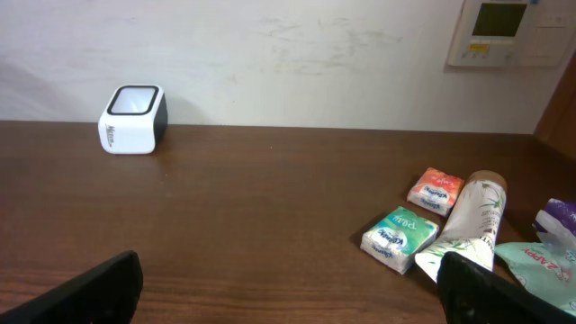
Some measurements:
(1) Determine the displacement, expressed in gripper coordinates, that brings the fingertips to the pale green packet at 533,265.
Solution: 24.1 cm right, 13.9 cm down, 14.5 cm forward
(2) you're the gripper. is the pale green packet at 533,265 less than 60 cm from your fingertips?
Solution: yep
